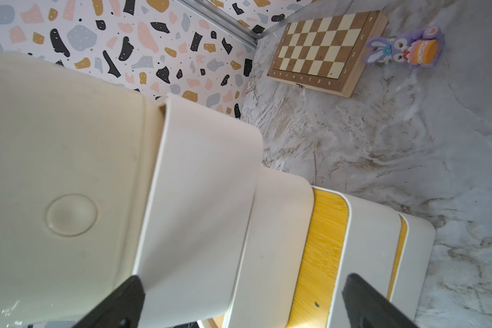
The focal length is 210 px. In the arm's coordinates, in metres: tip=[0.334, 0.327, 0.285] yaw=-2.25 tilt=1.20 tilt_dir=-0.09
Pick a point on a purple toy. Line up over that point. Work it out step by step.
Purple toy: at (407, 50)
Where the gripper would land: (440, 276)
Gap right in the image: about 0.053 m, ignoring height (the point only appears left of the landing spot because of the viewpoint)
Gap up in the image: about 0.247 m
Image right, in the arm's axes = (cos(yaw), sin(yaw)) = (cos(-2.25), sin(-2.25)) = (-0.628, -0.778)
Image up, in the arm's axes = (-sin(yaw), cos(yaw)) = (0.778, -0.628)
Move = gap right * image right + gap up * image up = 0.053 * (-0.628, -0.778) + 0.247 * (0.778, -0.628) = (0.159, -0.196) m
New position = tip + move = (0.334, 0.327) + (0.159, -0.196) = (0.493, 0.131) m
Length of the move = sqrt(0.159^2 + (-0.196)^2) = 0.252 m
Already lined up (within 0.02 m)? 0.252 >= 0.02, so no
